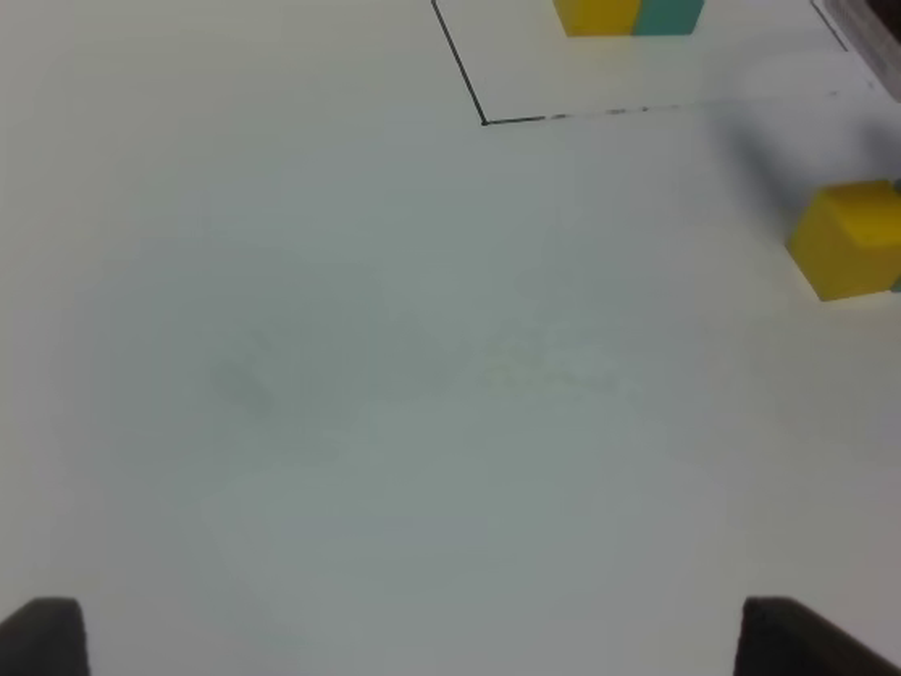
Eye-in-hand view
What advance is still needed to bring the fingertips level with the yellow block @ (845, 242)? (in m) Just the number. 0.328
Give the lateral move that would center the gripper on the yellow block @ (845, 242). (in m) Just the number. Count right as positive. 0.200
